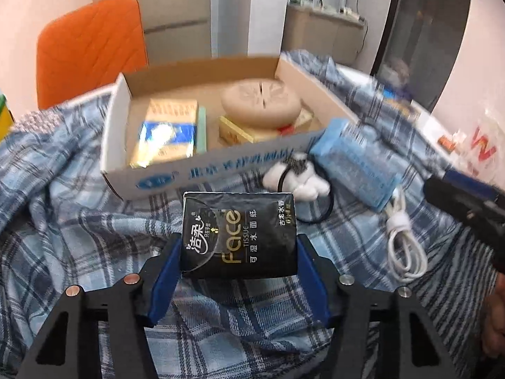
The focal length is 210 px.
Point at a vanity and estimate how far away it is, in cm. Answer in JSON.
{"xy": [322, 31], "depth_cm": 109.4}
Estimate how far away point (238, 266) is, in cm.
10.4
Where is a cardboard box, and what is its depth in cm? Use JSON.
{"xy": [200, 80], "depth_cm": 27.9}
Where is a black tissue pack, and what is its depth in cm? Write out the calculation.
Position in the image: (234, 236)
Opposite edges: (182, 235), (295, 235)
Size in pixels = 295 - 182 = 113 px
True size ≈ 6.1 cm
Depth = focal length × true size / size in pixels = 210 × 6.1 / 113 = 11.3 cm
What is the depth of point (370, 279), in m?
0.127
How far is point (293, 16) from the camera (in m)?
1.003
